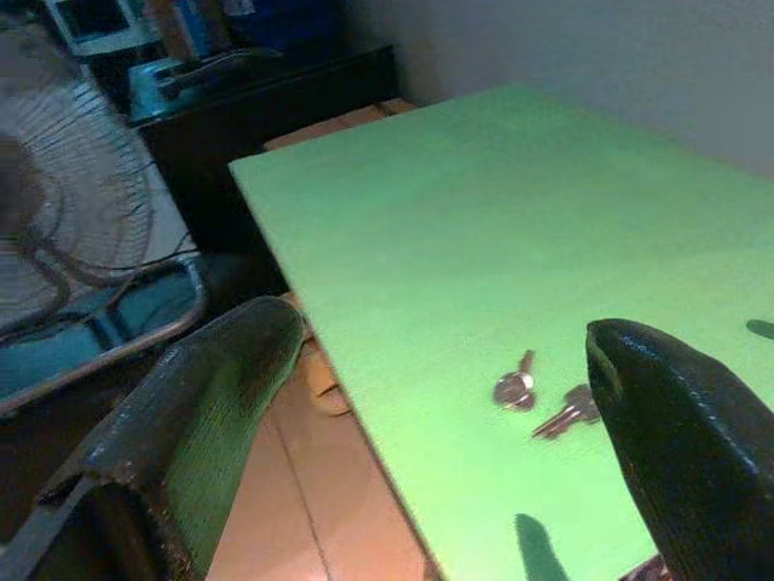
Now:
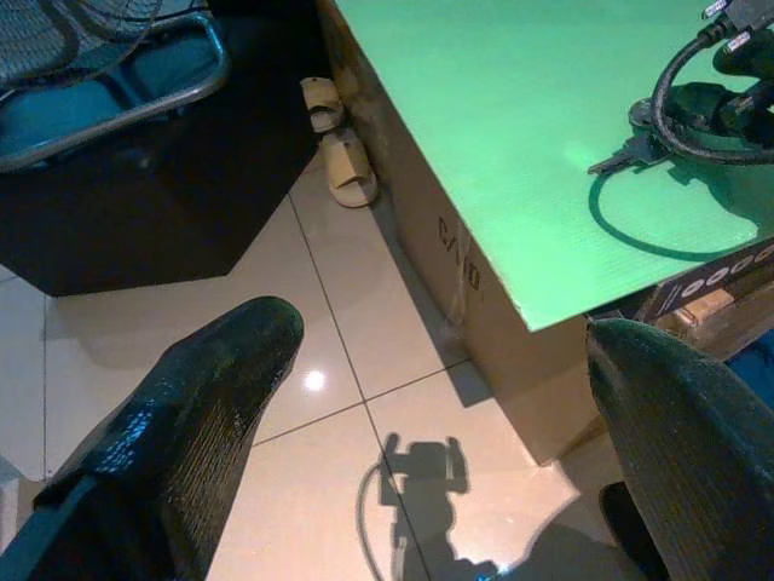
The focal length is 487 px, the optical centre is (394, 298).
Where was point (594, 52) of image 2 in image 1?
[524, 301]
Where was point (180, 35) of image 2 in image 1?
[163, 276]
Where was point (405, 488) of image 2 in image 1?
out of view
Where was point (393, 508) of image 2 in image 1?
out of view
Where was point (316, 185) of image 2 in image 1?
[297, 395]
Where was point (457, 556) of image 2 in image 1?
out of view
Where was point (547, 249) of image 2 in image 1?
[500, 537]
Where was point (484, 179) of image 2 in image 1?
[430, 453]
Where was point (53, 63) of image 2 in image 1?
[44, 312]
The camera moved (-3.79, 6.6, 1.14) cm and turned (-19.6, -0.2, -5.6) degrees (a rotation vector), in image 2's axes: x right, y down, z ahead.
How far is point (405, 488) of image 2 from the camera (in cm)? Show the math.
Match in image 1: out of view, so can't triangulate
Depth ≈ 75.5 cm
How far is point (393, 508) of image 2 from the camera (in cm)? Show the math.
Match in image 1: out of view, so can't triangulate
Depth ≈ 74.3 cm
